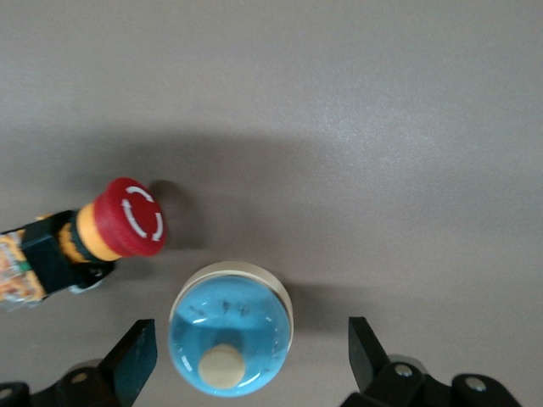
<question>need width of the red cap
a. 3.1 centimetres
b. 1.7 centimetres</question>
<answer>a</answer>
